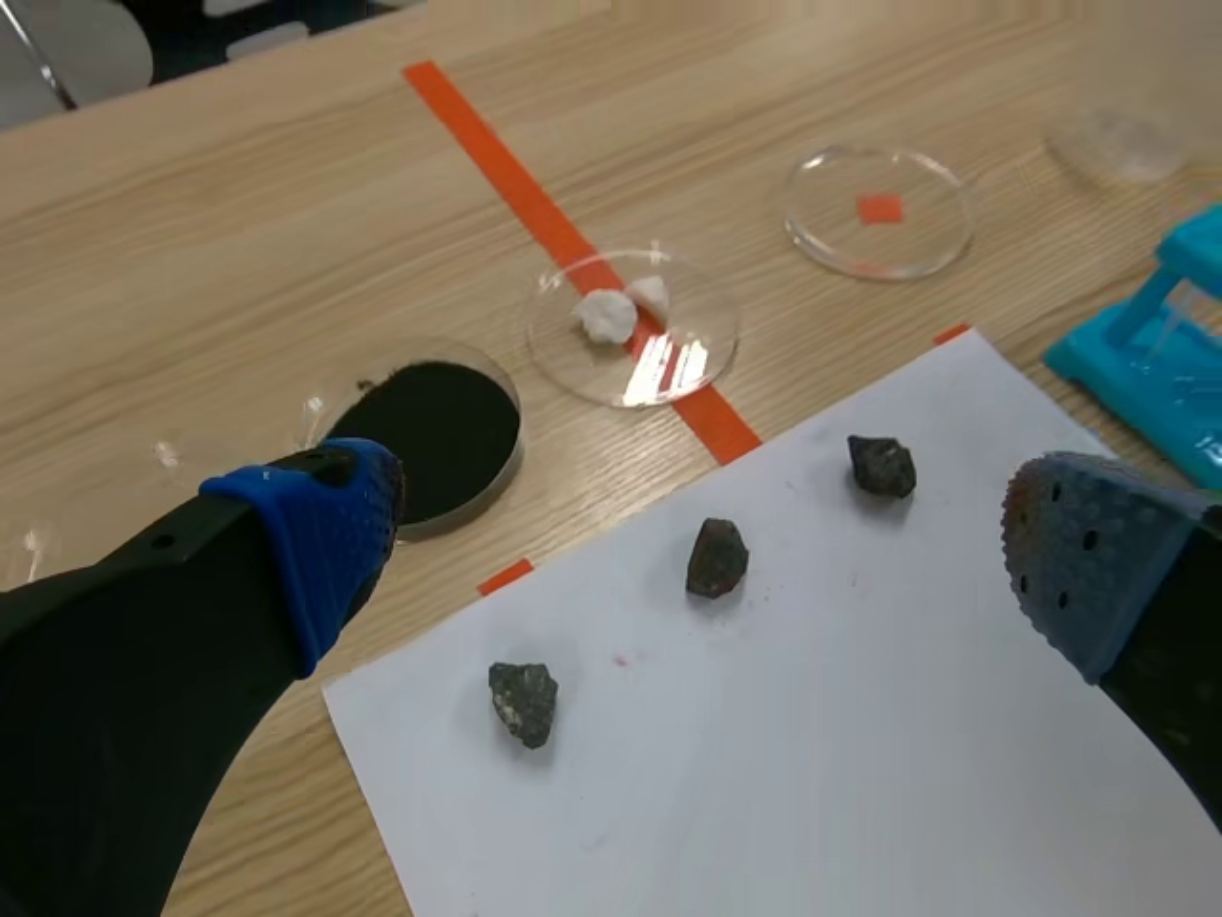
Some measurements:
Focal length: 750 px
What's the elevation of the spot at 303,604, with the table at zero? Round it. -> About 16 cm
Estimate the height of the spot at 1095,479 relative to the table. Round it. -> About 17 cm
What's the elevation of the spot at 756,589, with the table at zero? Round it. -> About 0 cm
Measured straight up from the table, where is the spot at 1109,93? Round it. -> About 4 cm
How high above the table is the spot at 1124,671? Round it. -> About 16 cm
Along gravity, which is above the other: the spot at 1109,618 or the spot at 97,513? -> The spot at 1109,618
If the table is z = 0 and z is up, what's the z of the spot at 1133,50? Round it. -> About 5 cm
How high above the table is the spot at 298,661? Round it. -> About 15 cm
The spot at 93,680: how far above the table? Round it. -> About 18 cm
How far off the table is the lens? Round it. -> About 25 cm
